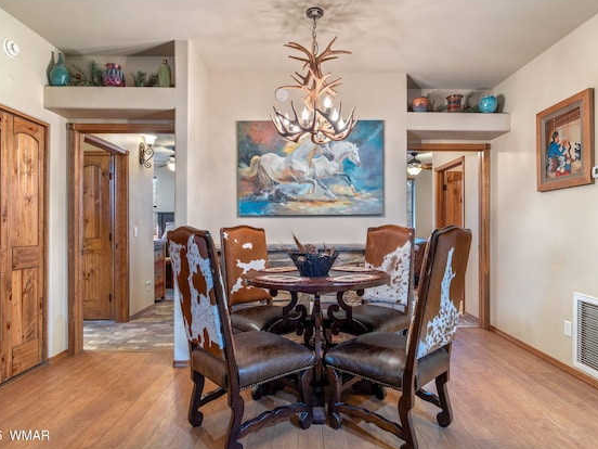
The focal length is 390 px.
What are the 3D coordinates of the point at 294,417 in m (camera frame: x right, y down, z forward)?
(-0.03, 1.11, 2.26)

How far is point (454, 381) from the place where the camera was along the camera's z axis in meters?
2.78

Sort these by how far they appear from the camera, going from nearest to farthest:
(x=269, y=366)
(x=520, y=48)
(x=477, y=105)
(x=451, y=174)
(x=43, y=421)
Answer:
(x=269, y=366)
(x=43, y=421)
(x=520, y=48)
(x=477, y=105)
(x=451, y=174)

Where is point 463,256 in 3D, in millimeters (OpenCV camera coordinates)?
(843, 164, 1983)

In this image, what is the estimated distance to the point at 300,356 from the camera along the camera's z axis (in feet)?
6.62

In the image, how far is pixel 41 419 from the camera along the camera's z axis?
2.29m

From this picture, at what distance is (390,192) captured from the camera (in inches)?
150

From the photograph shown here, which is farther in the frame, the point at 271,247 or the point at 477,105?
the point at 477,105

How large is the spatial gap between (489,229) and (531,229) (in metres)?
0.70

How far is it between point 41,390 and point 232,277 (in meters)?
1.47

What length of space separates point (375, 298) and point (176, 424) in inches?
65.6

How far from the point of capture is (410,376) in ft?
5.84

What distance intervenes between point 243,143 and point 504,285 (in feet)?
9.78

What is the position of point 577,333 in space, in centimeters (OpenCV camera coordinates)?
(206, 80, 283)

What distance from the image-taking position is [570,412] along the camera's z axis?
229cm

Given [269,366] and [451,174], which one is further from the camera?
[451,174]

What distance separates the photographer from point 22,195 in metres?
2.99

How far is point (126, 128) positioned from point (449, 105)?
312 cm

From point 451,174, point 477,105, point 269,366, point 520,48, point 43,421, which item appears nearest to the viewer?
point 269,366

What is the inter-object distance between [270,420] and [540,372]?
2197 mm

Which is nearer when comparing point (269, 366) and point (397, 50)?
point (269, 366)

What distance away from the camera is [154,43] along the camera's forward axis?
129 inches

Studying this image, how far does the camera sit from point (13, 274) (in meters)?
2.90
